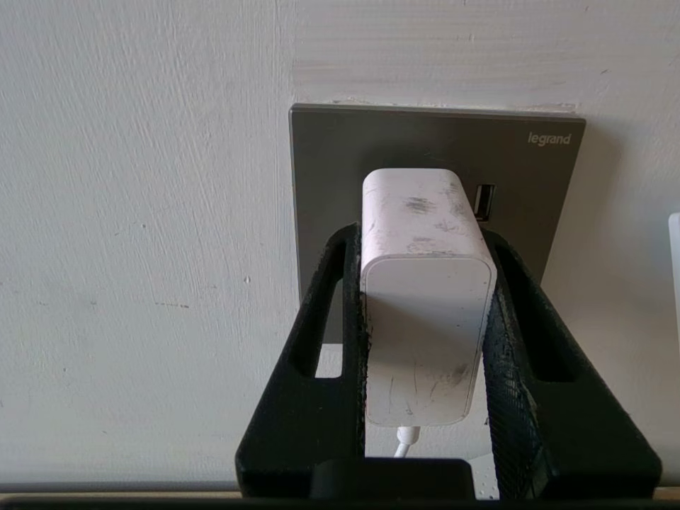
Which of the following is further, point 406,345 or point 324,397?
point 406,345

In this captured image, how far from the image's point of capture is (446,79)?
13.1cm

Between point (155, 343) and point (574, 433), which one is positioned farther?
point (155, 343)

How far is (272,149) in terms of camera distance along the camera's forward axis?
0.146 m

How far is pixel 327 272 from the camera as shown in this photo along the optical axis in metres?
0.112

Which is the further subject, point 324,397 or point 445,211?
point 445,211

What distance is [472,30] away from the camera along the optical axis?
124 millimetres

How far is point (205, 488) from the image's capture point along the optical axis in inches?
9.75

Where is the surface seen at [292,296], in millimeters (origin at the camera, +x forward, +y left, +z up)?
(176, 18, -16)

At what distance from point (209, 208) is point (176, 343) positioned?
2.60 inches

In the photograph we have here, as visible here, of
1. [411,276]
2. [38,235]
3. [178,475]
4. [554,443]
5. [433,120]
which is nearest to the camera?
[554,443]

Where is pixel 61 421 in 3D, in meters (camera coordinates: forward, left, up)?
(0.224, 0.129, -0.078)

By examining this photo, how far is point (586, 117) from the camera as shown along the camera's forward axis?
0.134 metres

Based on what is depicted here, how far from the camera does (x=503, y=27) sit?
12.3 cm

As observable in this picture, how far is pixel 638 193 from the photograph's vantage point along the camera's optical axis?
145 mm

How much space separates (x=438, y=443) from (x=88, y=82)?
0.204m

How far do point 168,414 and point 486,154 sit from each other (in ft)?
0.591

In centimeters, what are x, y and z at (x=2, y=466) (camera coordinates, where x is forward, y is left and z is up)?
(24.4, 17.0, -10.7)

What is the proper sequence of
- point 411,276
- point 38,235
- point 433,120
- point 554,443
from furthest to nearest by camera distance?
point 38,235, point 433,120, point 411,276, point 554,443

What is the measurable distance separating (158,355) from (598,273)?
0.178 m

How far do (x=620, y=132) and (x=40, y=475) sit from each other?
0.305 meters

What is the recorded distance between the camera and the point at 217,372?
20.0 centimetres

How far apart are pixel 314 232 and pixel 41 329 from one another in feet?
0.409
